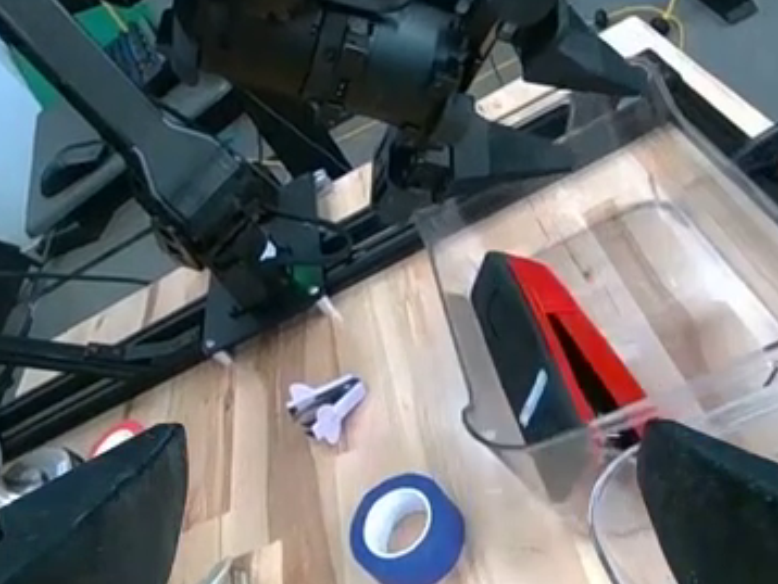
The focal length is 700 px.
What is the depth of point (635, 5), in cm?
234.5
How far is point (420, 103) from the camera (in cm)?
31.2
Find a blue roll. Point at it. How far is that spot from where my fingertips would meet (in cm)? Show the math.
Where the fingertips would meet: at (423, 448), depth ~ 10.9 cm
Blue roll: at (411, 567), depth ~ 37.9 cm
Ahead = object depth - fingertip depth = 37.9 - 10.9 = 27.0 cm
Right of the fingertips ~ 2.0 cm
Down from the fingertips ~ 11.1 cm
Straight-line distance = sqrt(ahead**2 + right**2 + down**2) = sqrt(27.0**2 + 2.0**2 + 11.1**2) = 29.3 cm
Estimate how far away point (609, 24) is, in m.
2.348
